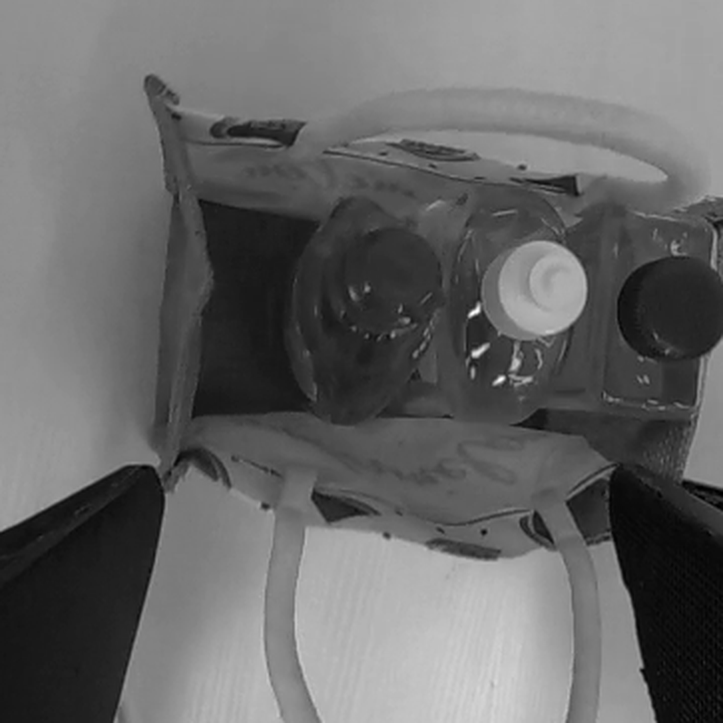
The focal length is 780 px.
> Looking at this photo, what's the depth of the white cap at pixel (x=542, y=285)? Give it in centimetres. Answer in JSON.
{"answer_cm": 24}
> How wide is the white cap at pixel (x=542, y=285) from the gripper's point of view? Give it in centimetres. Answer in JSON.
{"answer_cm": 3}
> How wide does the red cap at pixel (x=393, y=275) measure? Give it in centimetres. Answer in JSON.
{"answer_cm": 3}
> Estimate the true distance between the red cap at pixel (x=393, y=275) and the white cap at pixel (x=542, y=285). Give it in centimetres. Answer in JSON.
{"answer_cm": 5}
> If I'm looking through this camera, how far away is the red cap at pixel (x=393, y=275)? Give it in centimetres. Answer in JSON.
{"answer_cm": 22}
